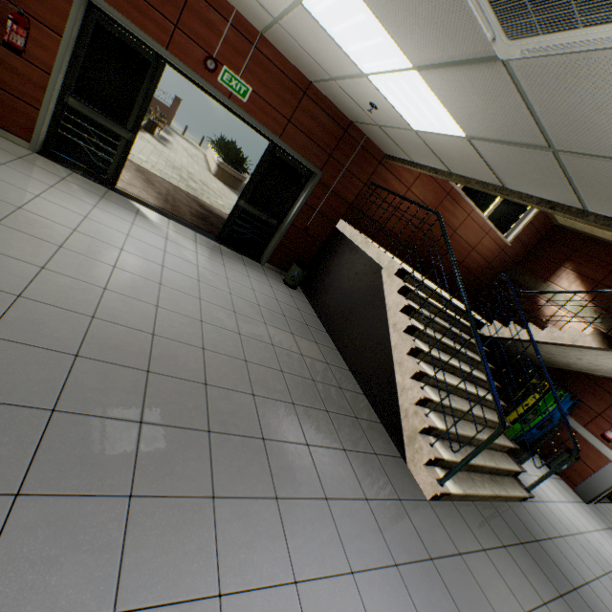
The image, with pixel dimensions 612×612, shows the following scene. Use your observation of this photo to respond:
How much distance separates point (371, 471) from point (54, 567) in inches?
102

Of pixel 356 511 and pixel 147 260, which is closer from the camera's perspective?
pixel 356 511

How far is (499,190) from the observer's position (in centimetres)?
396

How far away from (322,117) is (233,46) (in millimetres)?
1739

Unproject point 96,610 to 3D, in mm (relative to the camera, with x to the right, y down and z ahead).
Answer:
(-898, 1302, 1309)

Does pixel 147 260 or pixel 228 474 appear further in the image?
pixel 147 260

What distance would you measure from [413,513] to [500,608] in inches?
37.0

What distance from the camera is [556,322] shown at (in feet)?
26.4

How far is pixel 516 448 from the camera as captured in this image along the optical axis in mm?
4992

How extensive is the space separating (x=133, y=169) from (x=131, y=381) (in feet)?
20.5

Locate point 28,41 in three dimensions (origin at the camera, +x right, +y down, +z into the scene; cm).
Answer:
(-362, -345, 399)

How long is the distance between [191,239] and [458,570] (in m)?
5.66

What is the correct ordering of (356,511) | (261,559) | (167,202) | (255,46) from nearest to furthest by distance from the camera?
(261,559) → (356,511) → (255,46) → (167,202)

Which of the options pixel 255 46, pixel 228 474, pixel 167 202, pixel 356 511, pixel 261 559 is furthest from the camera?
pixel 167 202

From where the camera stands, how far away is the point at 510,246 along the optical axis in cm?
886

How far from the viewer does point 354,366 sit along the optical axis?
5.01 metres

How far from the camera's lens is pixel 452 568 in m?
2.73

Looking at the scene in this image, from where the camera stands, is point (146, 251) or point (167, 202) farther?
point (167, 202)

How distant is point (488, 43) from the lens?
2.01 m

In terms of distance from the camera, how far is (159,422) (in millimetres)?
2199

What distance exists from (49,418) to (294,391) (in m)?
2.22

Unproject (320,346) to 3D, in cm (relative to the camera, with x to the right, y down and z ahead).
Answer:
(24, 66, 500)

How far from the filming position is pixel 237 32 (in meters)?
4.57
